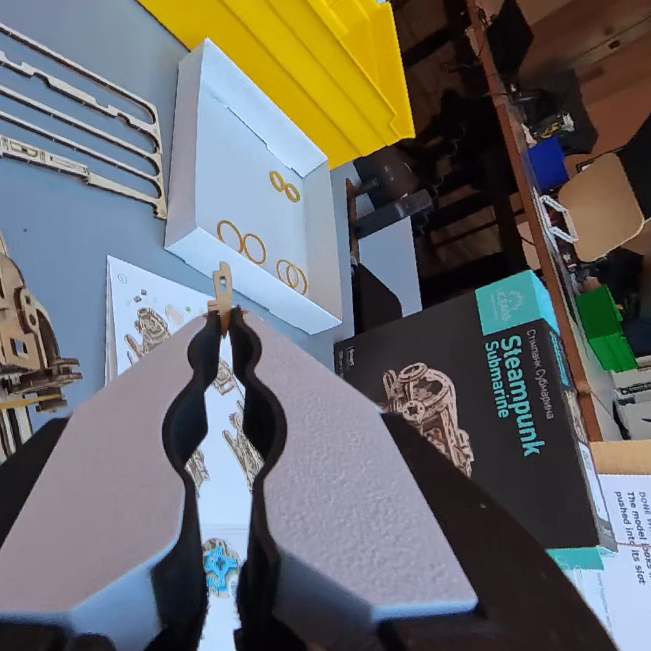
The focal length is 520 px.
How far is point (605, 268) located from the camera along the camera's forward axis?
2278 millimetres

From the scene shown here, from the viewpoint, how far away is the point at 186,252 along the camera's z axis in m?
0.344

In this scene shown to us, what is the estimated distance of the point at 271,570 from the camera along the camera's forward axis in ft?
0.224

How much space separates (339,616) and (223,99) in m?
0.469

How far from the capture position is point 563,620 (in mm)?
67

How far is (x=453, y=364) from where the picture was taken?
41.2 centimetres

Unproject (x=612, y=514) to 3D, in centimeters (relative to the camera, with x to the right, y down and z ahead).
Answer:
(18.3, 12.8, 38.1)

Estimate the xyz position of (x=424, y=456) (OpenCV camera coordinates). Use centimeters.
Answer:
(1.5, 2.2, 9.0)

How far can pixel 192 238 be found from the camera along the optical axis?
33.2 cm

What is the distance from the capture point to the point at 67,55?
322mm

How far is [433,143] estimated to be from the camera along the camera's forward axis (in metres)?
2.550

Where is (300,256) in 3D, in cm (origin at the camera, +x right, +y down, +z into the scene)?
(-3.0, -6.2, 49.2)

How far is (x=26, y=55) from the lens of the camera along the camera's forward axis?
0.958ft
